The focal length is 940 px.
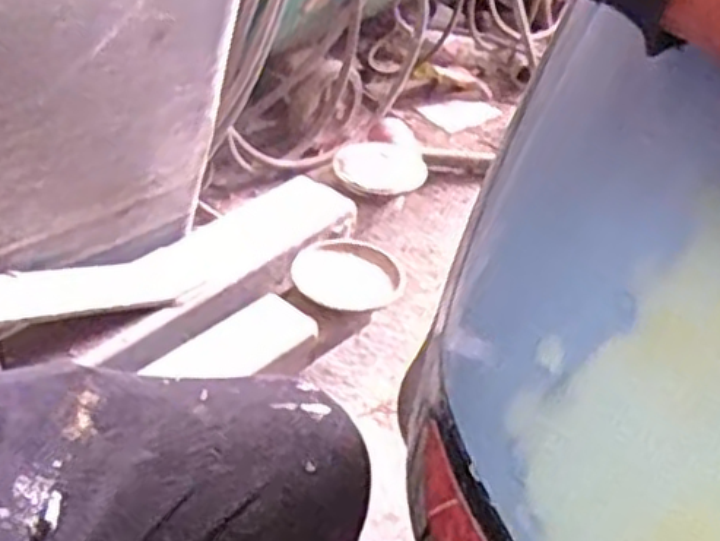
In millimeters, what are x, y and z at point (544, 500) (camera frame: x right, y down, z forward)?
(82, 103, 421)

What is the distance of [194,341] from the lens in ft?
3.308

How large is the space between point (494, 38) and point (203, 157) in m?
0.778

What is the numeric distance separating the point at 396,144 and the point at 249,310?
44.8 cm

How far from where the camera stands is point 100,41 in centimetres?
85.1

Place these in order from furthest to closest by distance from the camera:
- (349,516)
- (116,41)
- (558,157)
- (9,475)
(116,41), (349,516), (9,475), (558,157)

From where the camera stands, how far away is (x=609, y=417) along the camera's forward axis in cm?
38.2

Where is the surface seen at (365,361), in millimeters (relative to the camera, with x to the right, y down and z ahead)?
(7, 111, 1139)

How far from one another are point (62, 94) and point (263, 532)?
0.475 m

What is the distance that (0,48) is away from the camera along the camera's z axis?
769mm

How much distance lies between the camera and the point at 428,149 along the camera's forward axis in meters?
1.495

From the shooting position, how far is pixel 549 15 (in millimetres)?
1763

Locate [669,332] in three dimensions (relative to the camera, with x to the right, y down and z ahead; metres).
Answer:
(0.116, 0.023, 0.353)

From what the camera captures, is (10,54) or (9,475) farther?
(10,54)

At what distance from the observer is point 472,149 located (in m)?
1.517

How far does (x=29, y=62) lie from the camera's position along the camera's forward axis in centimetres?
80.0

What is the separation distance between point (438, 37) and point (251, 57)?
0.596 meters

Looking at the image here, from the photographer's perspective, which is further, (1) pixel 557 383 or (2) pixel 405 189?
(2) pixel 405 189

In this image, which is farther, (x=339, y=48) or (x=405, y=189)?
(x=339, y=48)

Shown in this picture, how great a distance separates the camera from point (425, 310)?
1.221 m

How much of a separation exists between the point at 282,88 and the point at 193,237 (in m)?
0.368

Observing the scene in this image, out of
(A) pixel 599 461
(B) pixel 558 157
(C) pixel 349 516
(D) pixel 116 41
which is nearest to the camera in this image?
(A) pixel 599 461

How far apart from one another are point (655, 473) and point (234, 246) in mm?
955
